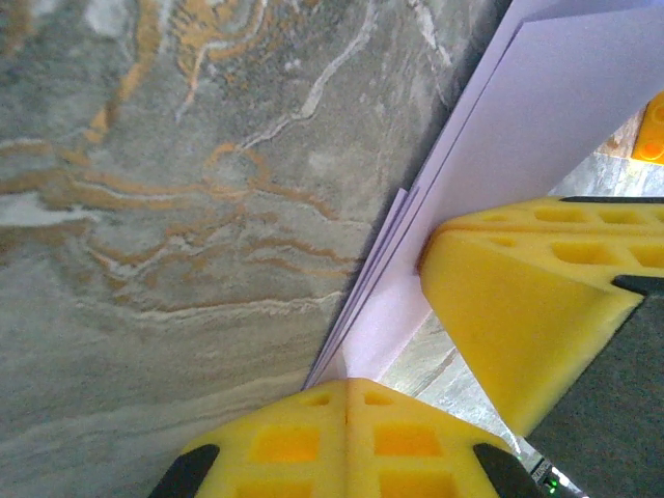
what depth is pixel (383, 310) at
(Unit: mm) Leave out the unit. 92
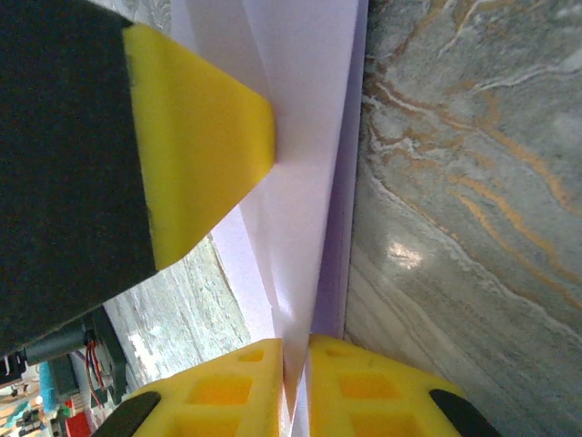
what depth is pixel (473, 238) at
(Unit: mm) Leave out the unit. 61
